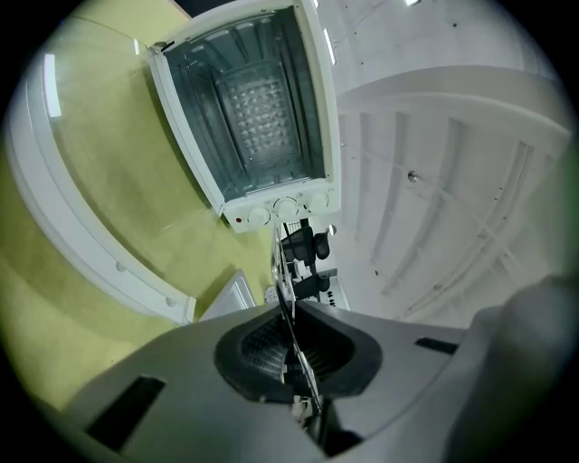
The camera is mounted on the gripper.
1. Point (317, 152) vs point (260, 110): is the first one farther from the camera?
no
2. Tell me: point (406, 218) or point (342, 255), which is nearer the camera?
point (406, 218)
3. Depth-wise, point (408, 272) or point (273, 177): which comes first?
point (273, 177)
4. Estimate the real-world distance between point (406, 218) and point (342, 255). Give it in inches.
132.5 inches
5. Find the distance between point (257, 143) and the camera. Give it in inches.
15.5 inches
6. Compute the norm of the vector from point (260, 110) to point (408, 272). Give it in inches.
178.1 inches
